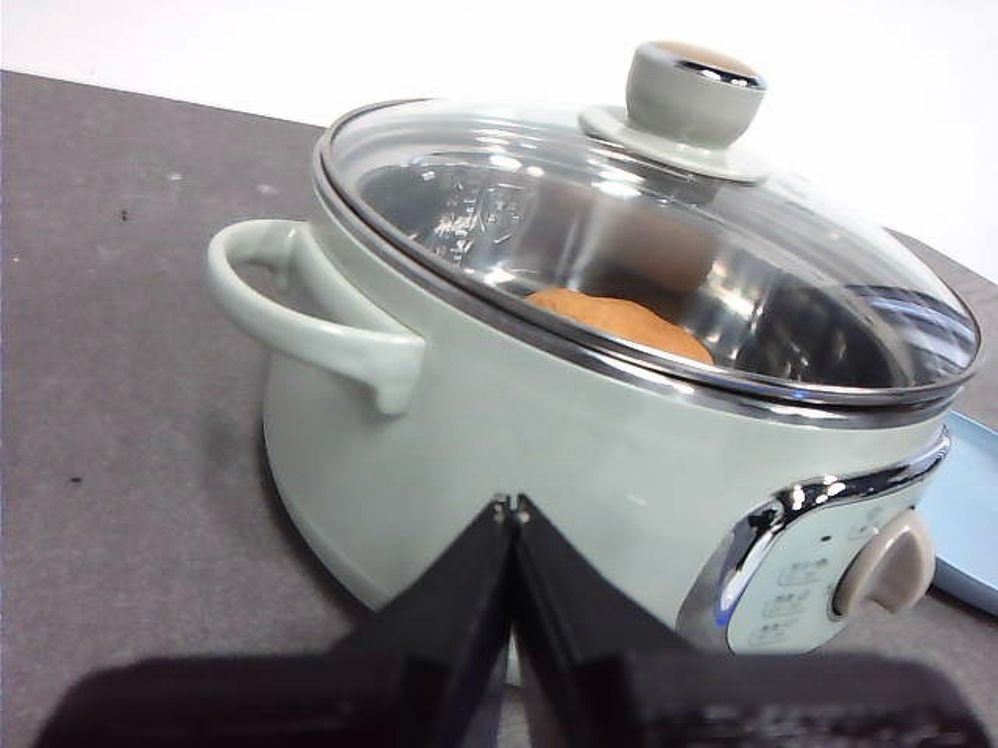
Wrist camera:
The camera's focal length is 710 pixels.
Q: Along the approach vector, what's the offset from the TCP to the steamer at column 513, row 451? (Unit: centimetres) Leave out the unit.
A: 5.3
